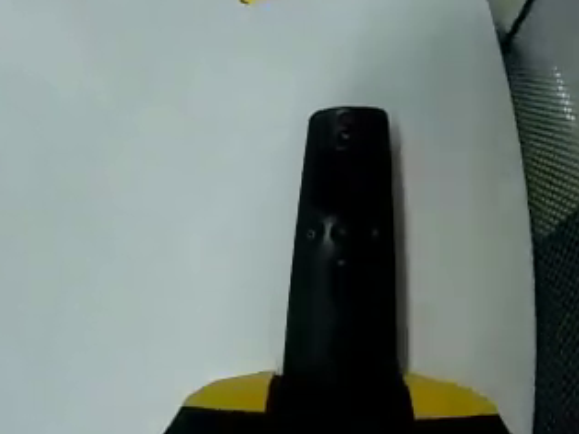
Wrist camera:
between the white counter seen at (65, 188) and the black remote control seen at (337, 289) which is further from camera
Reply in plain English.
The white counter, I'd say.
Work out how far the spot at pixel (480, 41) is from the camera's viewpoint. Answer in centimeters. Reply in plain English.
The camera is 22 cm from the spot at pixel (480, 41).
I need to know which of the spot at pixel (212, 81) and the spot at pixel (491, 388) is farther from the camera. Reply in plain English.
That would be the spot at pixel (212, 81).
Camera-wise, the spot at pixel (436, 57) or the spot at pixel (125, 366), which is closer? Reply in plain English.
The spot at pixel (125, 366), it seems.
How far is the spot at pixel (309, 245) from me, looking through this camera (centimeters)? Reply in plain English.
It's about 13 cm away.
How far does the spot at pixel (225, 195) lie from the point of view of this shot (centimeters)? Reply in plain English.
Roughly 18 cm.
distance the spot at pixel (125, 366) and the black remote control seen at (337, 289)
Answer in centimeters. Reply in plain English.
They're about 10 cm apart.
